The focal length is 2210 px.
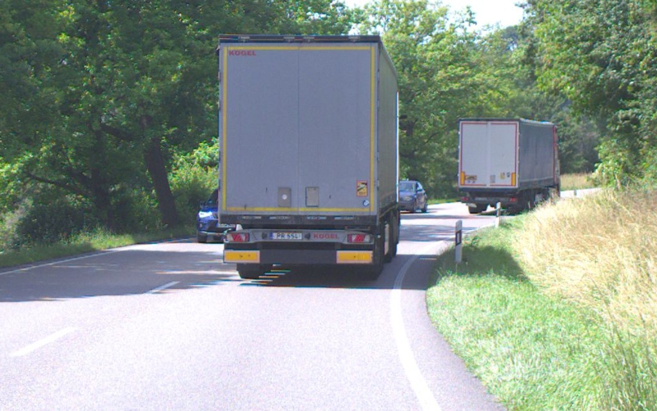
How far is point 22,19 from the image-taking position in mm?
45517

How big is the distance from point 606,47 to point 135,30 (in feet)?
56.8

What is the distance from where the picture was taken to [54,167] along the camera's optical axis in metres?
61.6

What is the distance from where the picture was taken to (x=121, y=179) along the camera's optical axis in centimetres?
6615

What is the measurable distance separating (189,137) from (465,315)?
49086 mm

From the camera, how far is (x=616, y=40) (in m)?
48.6

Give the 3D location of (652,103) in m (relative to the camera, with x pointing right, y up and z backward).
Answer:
(6.46, 2.03, -44.63)

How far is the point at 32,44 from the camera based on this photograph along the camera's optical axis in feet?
152

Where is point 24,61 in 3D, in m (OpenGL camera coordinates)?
(-6.14, 2.88, -44.35)

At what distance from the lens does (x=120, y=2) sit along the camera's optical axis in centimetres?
6481

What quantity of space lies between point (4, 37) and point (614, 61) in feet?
43.8

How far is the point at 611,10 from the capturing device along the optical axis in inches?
1692

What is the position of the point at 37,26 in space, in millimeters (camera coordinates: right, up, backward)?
(-6046, 3698, -45793)

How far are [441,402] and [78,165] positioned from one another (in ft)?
166

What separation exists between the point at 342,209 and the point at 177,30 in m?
28.2

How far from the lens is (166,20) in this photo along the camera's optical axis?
62.4m

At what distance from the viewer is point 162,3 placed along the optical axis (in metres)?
65.6

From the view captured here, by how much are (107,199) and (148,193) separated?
2503mm
